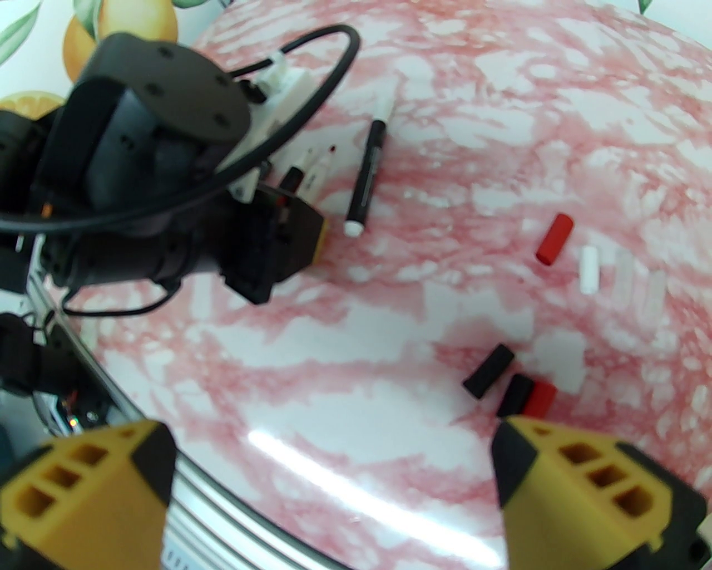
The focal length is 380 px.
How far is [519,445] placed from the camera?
7.7 cm

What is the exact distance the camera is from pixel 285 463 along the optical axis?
24.9 cm

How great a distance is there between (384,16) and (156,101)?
431 millimetres

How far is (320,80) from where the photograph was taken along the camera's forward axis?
1.271 feet

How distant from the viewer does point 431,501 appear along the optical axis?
0.668ft

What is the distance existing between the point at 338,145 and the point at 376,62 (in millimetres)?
126

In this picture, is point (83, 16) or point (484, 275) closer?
point (484, 275)

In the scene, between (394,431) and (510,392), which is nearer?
(510,392)

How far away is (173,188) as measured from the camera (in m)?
0.115

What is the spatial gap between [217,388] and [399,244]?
0.191 m

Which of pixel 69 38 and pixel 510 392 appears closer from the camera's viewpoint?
pixel 510 392

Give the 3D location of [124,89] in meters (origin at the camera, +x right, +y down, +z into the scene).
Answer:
(-0.063, -0.054, 0.087)

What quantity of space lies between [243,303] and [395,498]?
0.658 feet

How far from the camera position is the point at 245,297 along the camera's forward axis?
0.228 metres

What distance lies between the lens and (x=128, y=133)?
0.315 feet

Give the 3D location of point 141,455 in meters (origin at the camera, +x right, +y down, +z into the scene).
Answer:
(-0.048, 0.046, 0.074)

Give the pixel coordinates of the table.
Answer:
(332,345)

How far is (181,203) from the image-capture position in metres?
0.120
